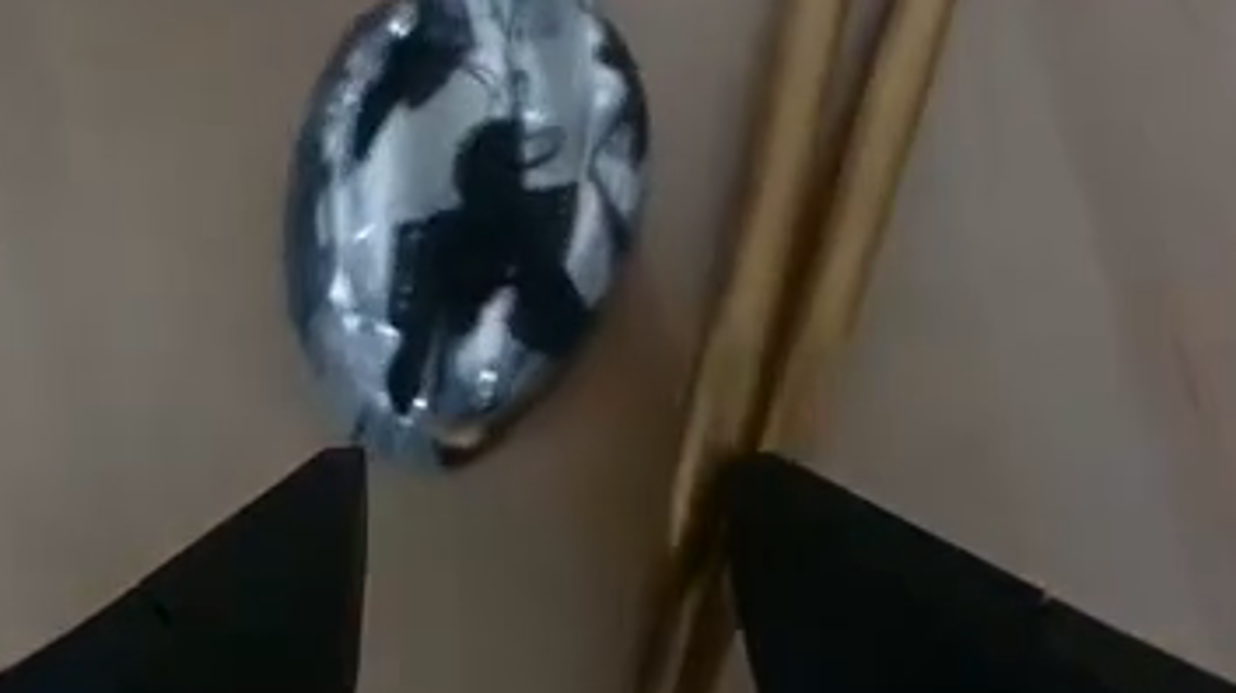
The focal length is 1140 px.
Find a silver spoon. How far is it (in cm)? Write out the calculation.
Position in the image: (474, 138)
Opposite edges: (334, 55), (638, 77)
Span in the image = sqrt((638 - 334)^2 + (77 - 55)^2) = 305 px
True span ≈ 3.0 cm
Depth = focal length * true span / span in the image = 1140 * 3.0 / 305 = 11.2 cm
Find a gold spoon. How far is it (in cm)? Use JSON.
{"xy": [754, 418], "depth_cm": 11.4}
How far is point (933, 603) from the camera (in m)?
0.073
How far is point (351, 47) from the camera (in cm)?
11.5
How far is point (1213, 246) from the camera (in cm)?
11.6
